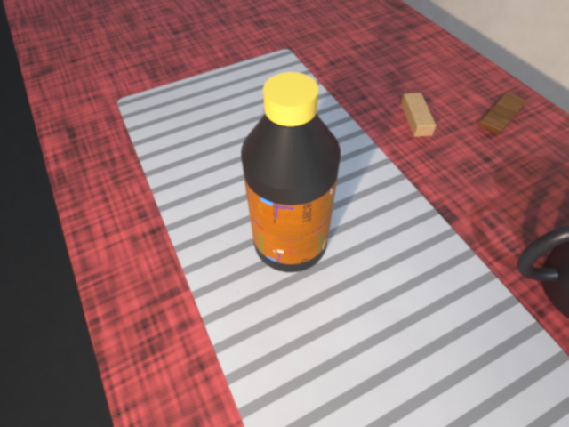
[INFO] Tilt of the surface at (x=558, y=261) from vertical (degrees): 6 deg
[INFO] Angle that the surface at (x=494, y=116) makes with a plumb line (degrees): 90 deg
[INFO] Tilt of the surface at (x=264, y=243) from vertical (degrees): 0 deg
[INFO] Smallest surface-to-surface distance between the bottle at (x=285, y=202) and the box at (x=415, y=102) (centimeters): 15.1 centimetres
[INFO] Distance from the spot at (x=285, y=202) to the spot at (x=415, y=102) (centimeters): 25.5 centimetres
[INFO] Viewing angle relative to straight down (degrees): 35 deg
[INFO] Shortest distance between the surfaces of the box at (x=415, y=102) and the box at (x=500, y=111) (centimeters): 5.4 centimetres
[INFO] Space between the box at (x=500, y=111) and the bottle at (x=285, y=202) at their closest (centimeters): 21.7 centimetres
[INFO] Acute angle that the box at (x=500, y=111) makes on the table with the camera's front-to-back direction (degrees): 43 deg
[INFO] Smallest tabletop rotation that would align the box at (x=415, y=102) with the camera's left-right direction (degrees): 85 deg
